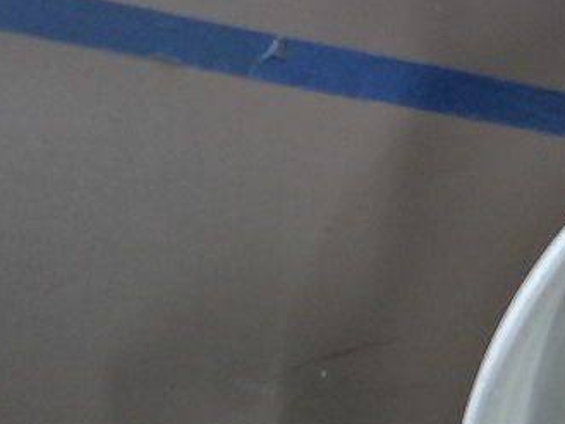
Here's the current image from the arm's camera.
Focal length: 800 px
Input: Is pixel (241, 381) less than 7 cm away from where the picture was taken?
A) No
B) Yes
Output: A
Input: Please tell me the depth of pixel (395, 206) as seen from the camera.
A) 61 cm
B) 33 cm
C) 112 cm
D) 18 cm
Output: D
Input: What's the depth of pixel (230, 157) in this frame?
A) 17 cm
B) 29 cm
C) 10 cm
D) 48 cm
Output: A
Input: Can you tell how far pixel (413, 199) is from the camera?
A) 28 cm
B) 18 cm
C) 43 cm
D) 67 cm
Output: B
Input: how far away is pixel (409, 24) from the camera in this shot
A) 17 cm
B) 10 cm
C) 31 cm
Output: A
Input: Tell me the distance from the camera to pixel (510, 361).
A) 4 cm
B) 17 cm
C) 8 cm
D) 2 cm
Output: B
Input: What's the distance to pixel (517, 4) from the camera position?
A) 10 cm
B) 17 cm
Output: B
